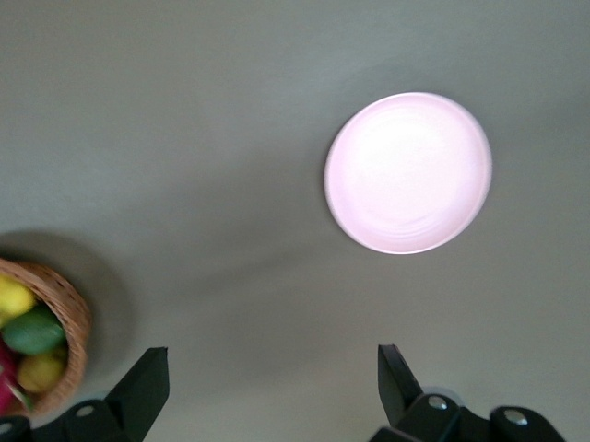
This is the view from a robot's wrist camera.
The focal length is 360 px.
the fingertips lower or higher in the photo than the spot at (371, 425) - Higher
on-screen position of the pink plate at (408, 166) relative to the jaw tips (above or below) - Above
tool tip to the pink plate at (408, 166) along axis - 0.294 m
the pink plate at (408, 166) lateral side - Right
